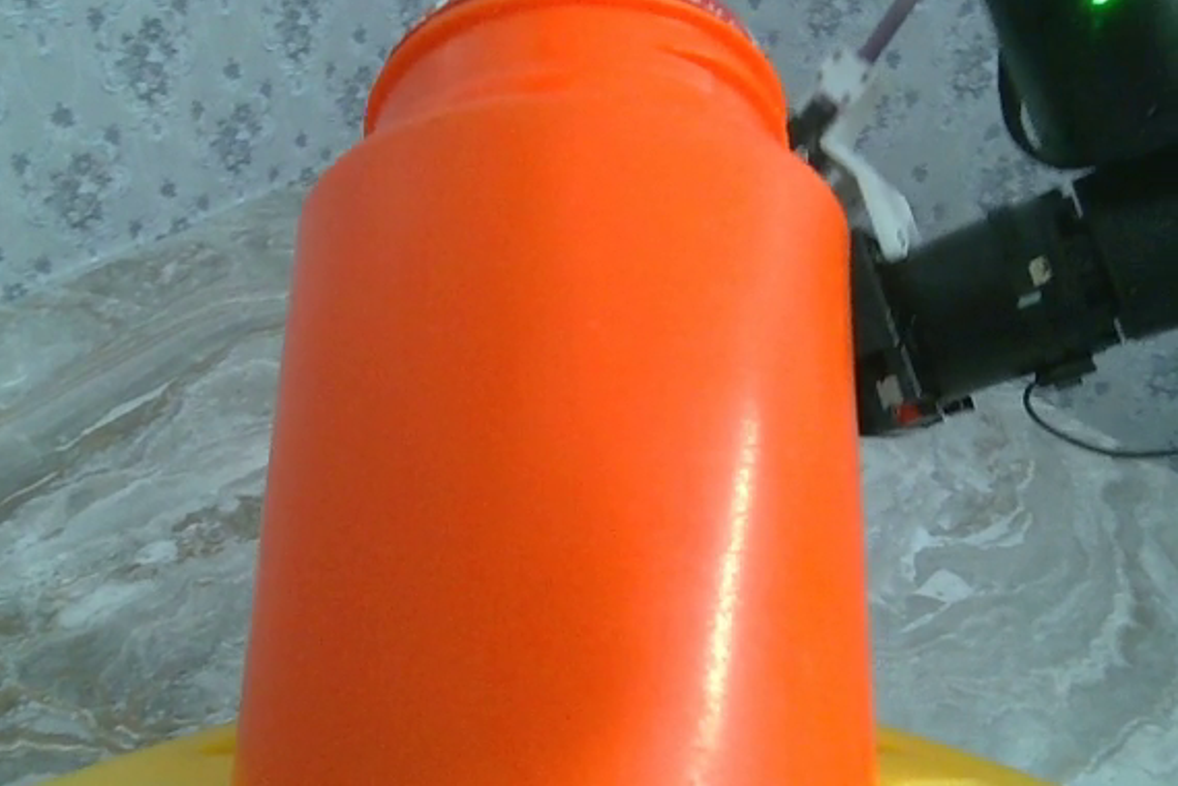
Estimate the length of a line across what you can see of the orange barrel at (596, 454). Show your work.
True span ≈ 4.7 cm
Endpoints: (273, 454), (856, 454)
Apparent span = 856 - 273 = 583 px
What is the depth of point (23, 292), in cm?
48.3
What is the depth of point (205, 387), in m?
0.44
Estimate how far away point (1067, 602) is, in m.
0.45
